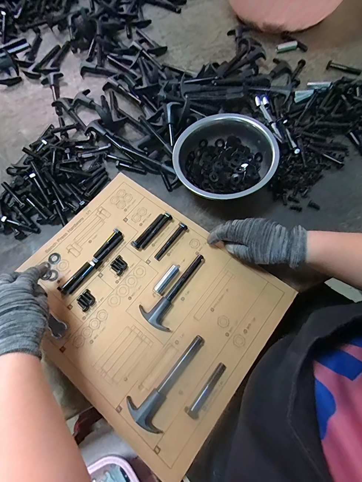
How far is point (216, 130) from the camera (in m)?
0.41
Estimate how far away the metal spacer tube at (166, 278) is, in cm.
39.4
